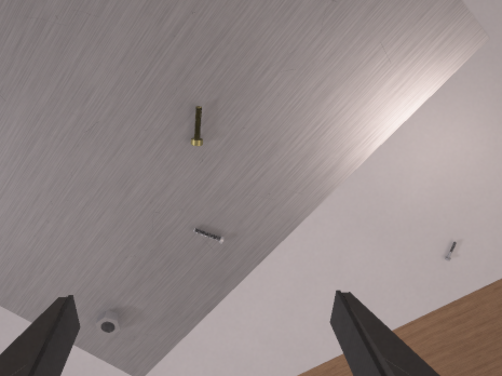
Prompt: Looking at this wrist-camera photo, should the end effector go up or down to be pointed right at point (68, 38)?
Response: up

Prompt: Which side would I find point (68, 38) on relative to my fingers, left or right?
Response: left

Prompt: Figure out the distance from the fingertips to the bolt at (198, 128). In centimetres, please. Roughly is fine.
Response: 25

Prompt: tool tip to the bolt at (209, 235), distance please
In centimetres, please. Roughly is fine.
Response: 27

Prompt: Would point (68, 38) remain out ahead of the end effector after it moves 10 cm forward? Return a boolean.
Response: true

